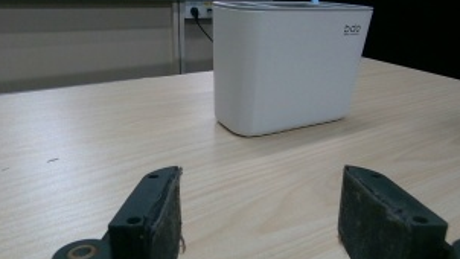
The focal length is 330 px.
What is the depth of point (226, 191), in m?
0.234
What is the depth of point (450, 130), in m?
0.359
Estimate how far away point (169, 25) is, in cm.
159.2
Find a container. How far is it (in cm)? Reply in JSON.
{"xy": [290, 64], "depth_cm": 28.9}
